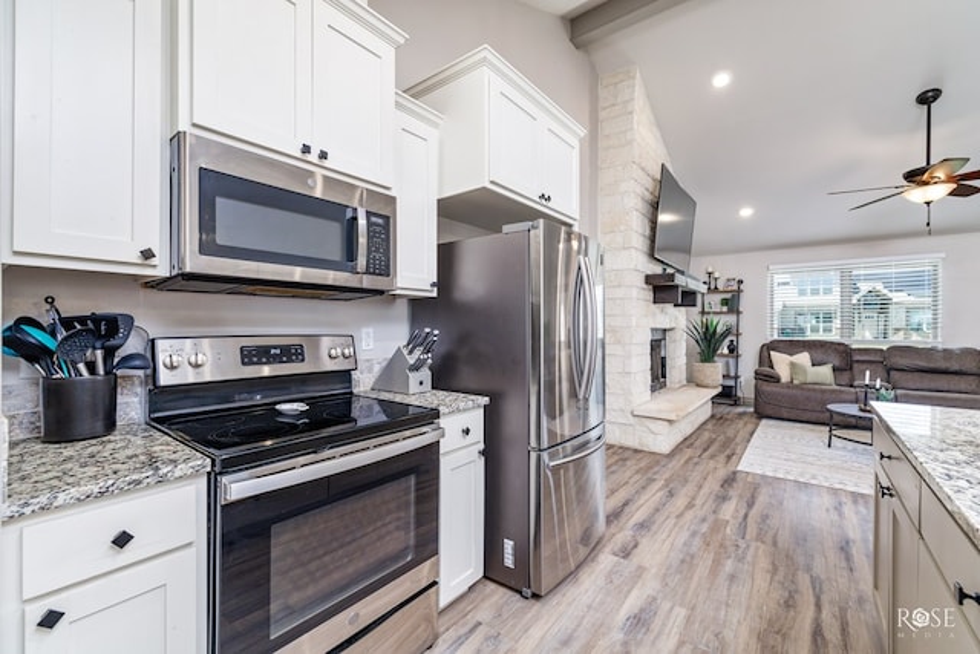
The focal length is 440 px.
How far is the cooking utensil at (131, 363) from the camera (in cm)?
125.0
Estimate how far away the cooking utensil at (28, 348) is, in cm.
113.2
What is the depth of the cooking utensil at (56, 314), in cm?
123.3
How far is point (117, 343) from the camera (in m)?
1.234
